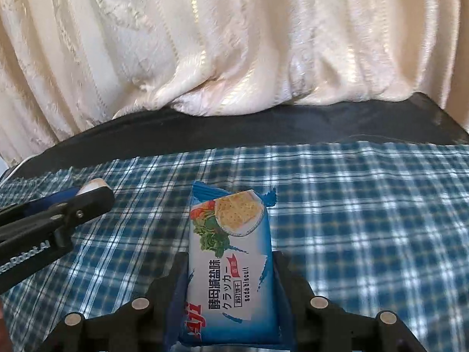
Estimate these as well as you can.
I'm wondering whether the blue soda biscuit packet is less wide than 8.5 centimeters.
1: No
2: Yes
2
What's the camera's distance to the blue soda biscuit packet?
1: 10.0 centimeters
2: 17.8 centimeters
1
